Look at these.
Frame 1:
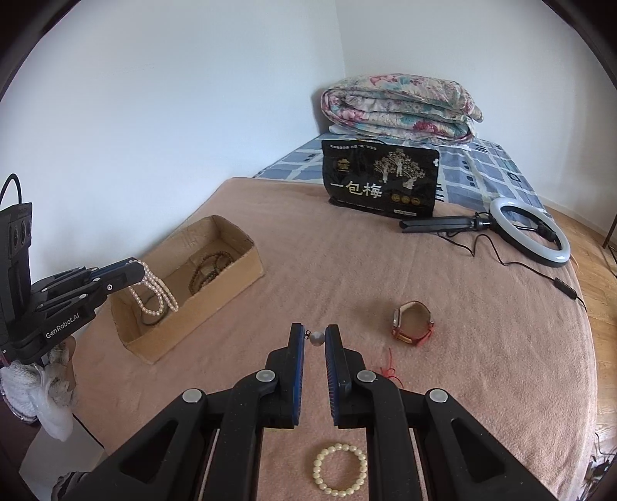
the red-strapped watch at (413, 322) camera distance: 288 millimeters
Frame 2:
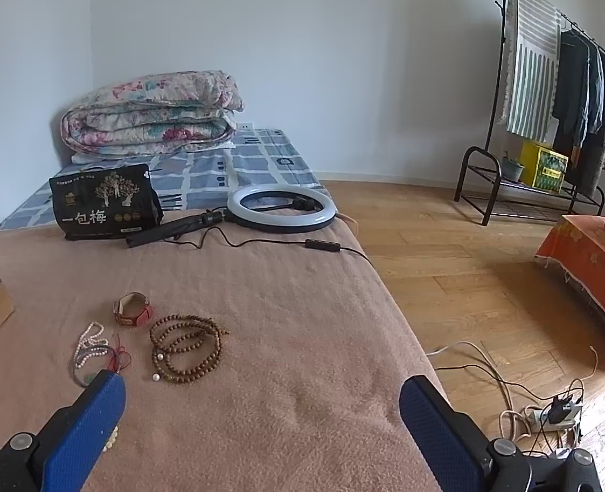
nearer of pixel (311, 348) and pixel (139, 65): pixel (311, 348)
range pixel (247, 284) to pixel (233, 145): 978 millimeters
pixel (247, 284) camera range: 534 millimeters
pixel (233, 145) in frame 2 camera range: 1354 millimeters
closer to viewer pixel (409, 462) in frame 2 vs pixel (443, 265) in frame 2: pixel (409, 462) in frame 2
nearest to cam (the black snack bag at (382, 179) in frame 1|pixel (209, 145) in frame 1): the black snack bag at (382, 179) in frame 1
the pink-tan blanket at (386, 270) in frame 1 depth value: 364 millimeters
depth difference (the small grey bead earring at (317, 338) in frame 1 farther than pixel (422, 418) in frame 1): 65 millimeters
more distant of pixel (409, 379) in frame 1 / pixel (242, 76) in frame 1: pixel (242, 76) in frame 1
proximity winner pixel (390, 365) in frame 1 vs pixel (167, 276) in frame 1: pixel (390, 365) in frame 1
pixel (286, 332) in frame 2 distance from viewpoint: 449 millimeters
